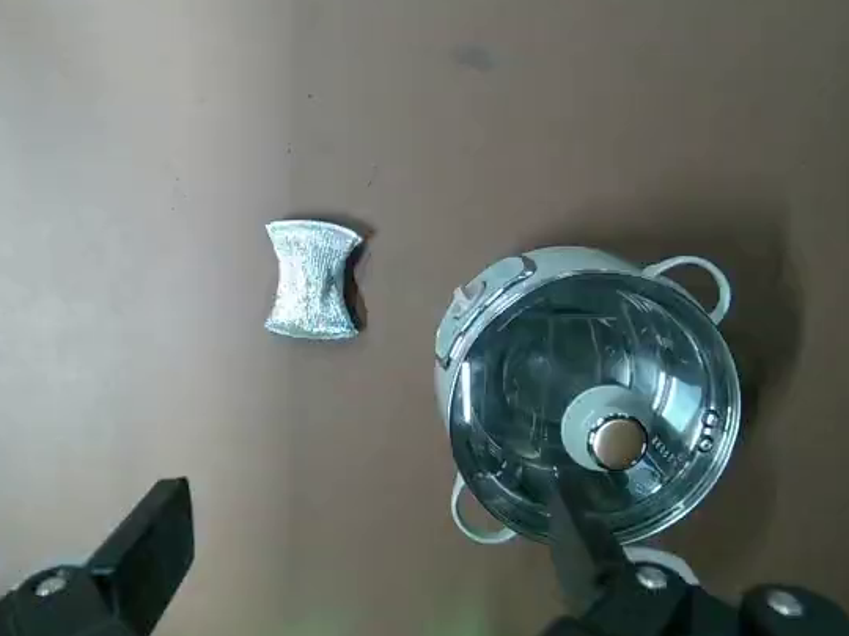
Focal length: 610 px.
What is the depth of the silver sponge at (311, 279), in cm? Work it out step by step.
True size ≈ 11.9 cm
Edges: (307, 339), (315, 221)
Apparent size = √((315 − 307)² + (339 − 221)²) = 118 px
Distance = focal length × true size ÷ apparent size = 610 × 11.9 ÷ 118 = 61.5 cm
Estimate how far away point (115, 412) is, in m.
0.64
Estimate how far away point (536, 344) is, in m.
0.59
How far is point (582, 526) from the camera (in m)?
0.12
